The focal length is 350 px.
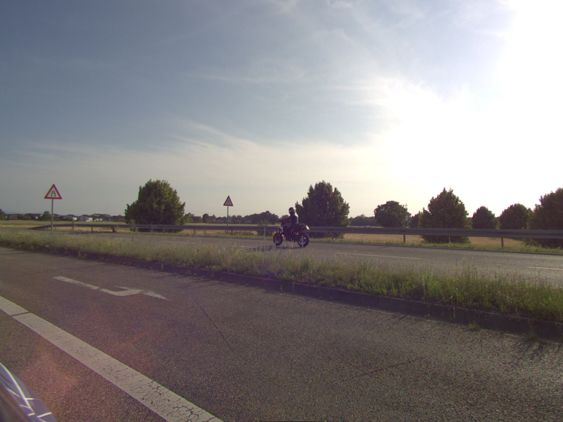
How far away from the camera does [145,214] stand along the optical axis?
118ft

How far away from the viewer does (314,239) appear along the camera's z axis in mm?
14912

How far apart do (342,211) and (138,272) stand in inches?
891

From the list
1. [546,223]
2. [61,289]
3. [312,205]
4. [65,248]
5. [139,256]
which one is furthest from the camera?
[546,223]

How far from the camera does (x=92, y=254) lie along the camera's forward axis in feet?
42.9

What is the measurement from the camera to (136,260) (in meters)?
11.0

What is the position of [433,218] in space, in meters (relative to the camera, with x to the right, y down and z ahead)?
(13.90, 0.70, 31.51)

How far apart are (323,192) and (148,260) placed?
21.9 m

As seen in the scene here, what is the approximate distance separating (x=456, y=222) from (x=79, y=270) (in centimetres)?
2905

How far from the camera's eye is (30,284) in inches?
328

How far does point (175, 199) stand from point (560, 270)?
111ft

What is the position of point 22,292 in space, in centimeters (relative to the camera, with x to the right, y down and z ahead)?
(-523, 160, 730)

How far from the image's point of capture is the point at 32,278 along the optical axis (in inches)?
358

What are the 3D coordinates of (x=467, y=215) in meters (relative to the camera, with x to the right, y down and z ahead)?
(16.52, 0.40, 30.56)

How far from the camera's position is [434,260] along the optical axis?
1071cm

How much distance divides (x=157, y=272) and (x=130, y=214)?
28.1 metres

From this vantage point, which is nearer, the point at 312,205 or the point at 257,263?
the point at 257,263

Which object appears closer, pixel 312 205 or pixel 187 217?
pixel 312 205

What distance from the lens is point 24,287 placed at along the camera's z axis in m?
7.99

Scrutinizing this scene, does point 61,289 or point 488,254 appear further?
point 488,254

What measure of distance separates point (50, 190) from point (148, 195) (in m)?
19.2

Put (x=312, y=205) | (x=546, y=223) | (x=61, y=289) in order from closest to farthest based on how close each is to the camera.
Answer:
(x=61, y=289), (x=312, y=205), (x=546, y=223)

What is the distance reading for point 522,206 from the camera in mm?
75621
